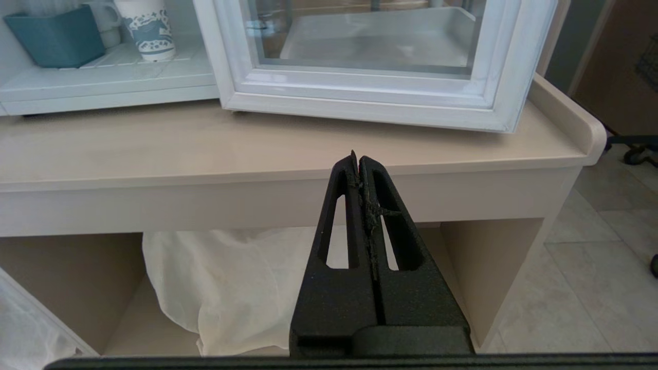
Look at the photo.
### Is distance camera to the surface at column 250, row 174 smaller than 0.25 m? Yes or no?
no

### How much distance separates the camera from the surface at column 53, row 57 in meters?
0.504 m

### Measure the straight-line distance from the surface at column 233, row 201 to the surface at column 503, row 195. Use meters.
0.322 m

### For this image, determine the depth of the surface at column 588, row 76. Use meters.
1.844 m

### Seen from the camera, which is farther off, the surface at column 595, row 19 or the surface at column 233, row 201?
the surface at column 595, row 19

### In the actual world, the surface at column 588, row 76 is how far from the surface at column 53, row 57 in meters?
2.332 m

